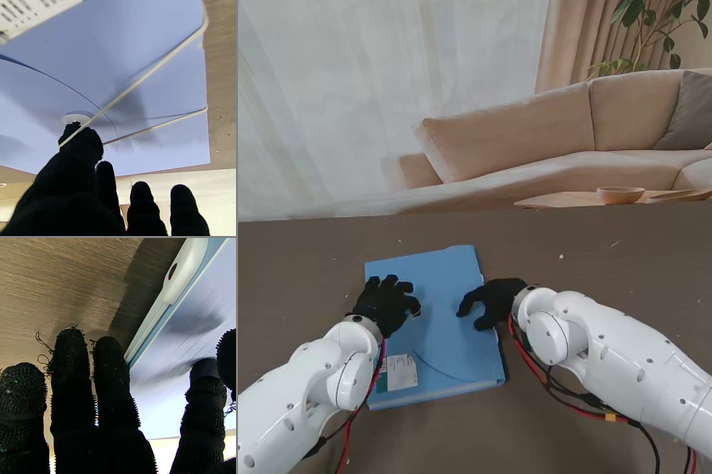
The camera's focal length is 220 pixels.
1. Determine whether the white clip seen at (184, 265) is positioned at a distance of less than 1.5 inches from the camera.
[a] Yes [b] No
b
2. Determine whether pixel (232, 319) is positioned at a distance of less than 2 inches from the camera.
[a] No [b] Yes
a
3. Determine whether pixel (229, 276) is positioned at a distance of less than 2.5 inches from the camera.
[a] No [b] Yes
a
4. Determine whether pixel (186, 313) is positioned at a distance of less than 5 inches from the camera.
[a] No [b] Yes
b
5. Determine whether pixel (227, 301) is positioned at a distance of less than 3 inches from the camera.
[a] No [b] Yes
a
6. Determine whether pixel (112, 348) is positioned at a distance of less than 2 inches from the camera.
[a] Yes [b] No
b
